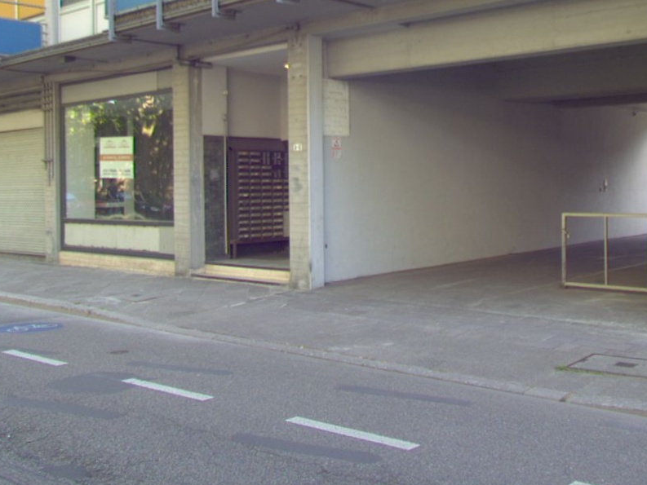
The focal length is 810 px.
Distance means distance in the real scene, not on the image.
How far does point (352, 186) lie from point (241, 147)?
104 inches

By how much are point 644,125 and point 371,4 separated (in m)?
12.6

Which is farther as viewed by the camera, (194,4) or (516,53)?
(194,4)

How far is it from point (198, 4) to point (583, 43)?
4697mm

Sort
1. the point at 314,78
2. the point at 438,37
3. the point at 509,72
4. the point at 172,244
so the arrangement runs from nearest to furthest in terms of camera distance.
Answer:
the point at 438,37
the point at 314,78
the point at 172,244
the point at 509,72

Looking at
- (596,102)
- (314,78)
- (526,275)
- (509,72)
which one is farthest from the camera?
(596,102)

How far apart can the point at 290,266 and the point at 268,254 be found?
1941 millimetres

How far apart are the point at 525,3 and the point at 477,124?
5033 mm

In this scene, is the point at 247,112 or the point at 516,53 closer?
the point at 516,53

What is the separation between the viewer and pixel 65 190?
15.3 meters

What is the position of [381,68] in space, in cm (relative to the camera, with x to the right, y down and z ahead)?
(77, -225, 1062)

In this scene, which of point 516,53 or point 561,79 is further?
point 561,79

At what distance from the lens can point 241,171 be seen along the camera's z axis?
1312cm

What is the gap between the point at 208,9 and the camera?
32.6 ft

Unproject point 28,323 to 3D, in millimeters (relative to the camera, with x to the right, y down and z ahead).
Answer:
(-3605, 953, 10049)

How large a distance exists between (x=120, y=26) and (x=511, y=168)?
7.62 meters

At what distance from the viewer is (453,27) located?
387 inches

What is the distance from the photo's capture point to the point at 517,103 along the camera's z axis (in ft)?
50.0

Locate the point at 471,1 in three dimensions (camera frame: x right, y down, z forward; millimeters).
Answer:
(1675, -2637, 8995)

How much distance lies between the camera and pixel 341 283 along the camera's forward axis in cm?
1154

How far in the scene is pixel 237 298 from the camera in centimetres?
1080

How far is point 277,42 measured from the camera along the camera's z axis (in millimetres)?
11244

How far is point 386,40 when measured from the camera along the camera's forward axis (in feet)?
34.5
